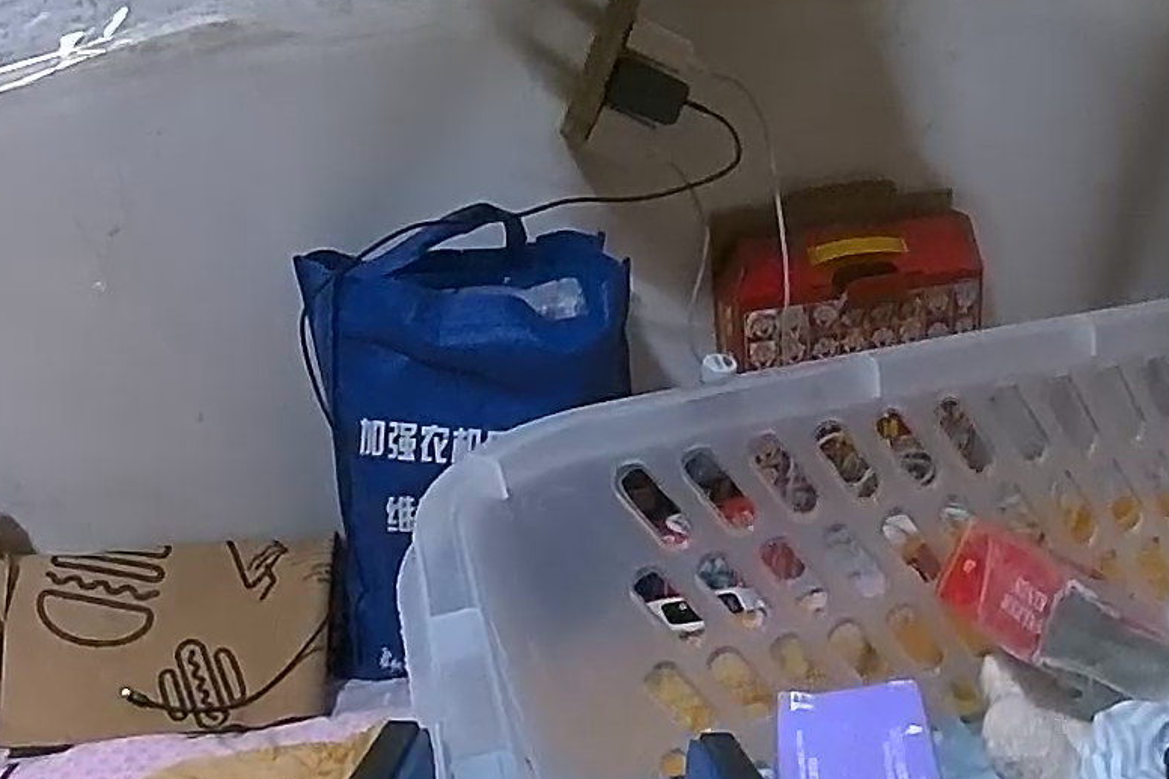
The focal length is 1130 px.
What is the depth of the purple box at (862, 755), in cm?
26.8
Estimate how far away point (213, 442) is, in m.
0.96
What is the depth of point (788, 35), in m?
0.93
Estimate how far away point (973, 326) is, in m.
1.04
